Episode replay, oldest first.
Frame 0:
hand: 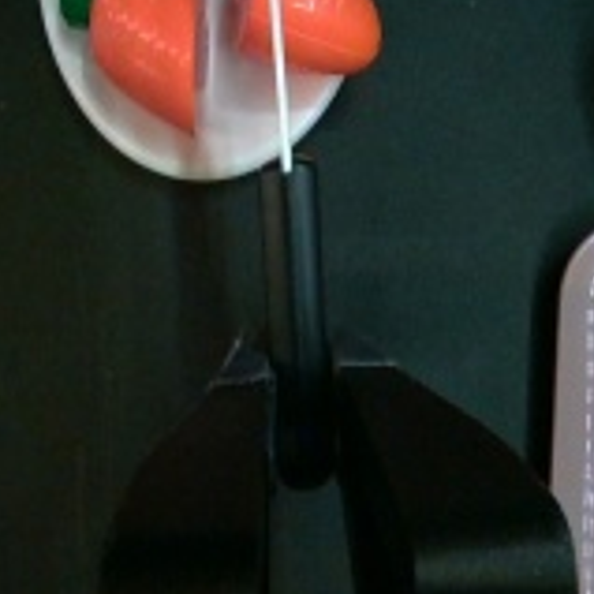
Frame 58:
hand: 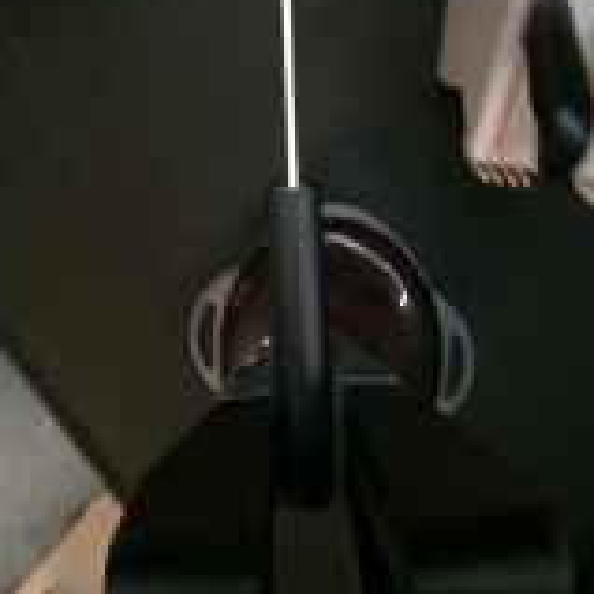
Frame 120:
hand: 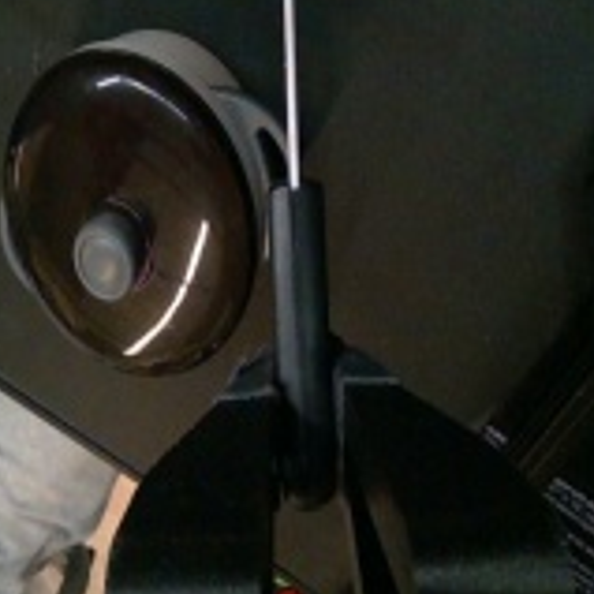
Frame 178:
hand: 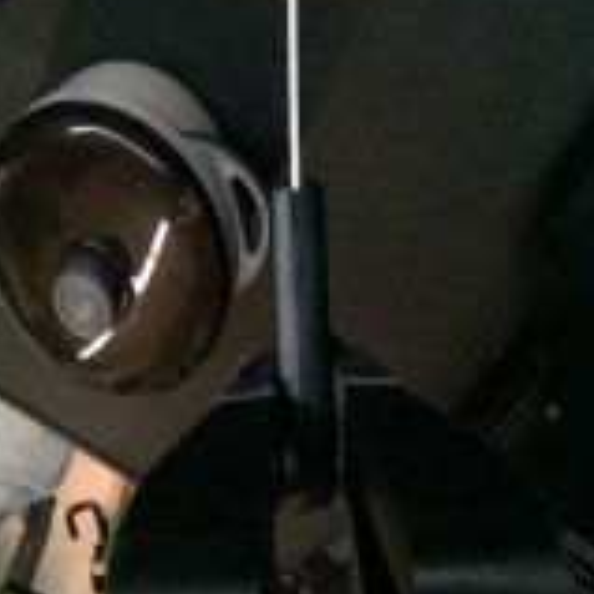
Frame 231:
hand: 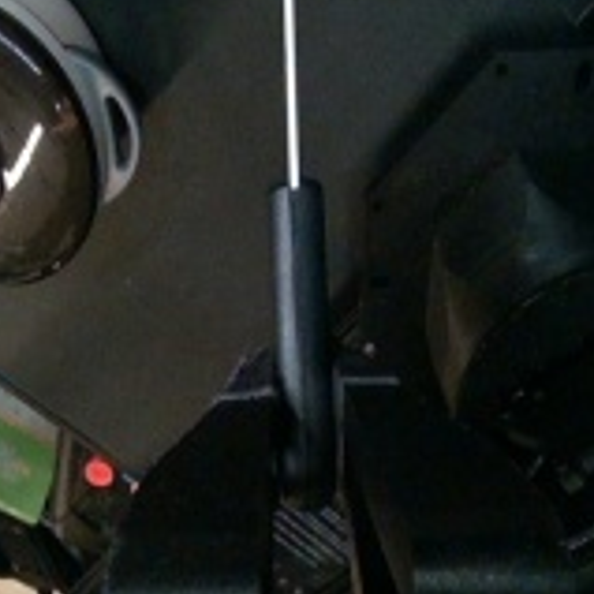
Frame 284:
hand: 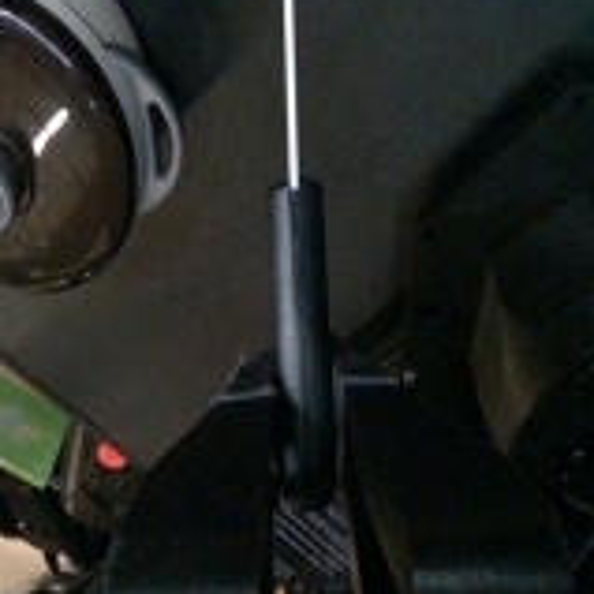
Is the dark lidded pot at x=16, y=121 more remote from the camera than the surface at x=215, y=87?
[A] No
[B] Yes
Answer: A
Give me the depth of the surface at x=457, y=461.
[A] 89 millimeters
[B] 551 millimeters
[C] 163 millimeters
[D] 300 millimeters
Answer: A
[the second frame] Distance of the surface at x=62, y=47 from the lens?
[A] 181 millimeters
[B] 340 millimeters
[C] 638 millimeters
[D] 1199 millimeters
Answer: B
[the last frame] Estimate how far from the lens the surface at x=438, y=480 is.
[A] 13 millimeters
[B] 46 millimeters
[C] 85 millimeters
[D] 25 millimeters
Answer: C
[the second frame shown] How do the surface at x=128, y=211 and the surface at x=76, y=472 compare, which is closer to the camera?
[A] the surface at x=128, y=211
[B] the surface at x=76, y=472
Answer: A
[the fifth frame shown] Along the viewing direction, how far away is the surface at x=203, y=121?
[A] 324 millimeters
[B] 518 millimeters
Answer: A
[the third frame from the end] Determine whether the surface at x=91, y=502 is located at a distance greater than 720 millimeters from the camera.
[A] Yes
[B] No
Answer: A
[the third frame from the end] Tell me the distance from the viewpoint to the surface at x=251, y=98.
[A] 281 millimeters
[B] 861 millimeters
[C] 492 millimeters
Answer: A
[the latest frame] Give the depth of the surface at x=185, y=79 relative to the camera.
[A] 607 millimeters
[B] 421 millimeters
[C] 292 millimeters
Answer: C
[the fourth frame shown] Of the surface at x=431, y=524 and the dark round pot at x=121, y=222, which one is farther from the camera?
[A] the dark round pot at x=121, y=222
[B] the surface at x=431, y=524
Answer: A
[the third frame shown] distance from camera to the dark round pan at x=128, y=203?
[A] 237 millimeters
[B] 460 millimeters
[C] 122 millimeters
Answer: A
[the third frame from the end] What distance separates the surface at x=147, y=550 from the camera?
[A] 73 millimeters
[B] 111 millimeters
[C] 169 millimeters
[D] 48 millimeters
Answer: A
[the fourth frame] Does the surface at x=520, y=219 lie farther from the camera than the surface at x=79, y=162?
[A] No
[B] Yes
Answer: B
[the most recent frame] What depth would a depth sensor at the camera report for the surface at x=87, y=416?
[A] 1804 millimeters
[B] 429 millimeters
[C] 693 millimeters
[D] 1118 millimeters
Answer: B
